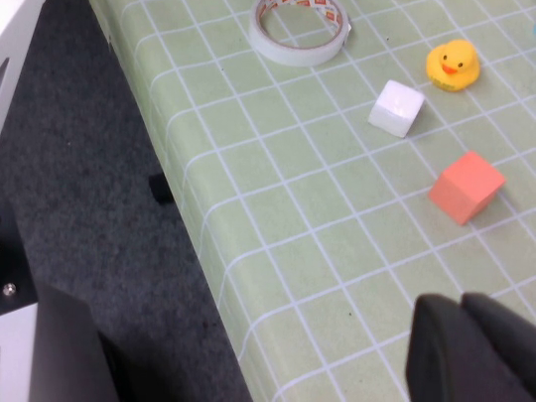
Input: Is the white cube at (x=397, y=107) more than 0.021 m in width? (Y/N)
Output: Y
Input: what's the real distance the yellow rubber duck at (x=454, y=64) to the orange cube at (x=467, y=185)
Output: approximately 0.128 m
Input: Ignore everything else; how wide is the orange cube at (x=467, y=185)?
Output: approximately 0.051 m
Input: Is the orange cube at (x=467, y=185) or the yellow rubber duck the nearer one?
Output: the orange cube
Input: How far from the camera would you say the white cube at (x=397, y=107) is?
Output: approximately 0.507 m
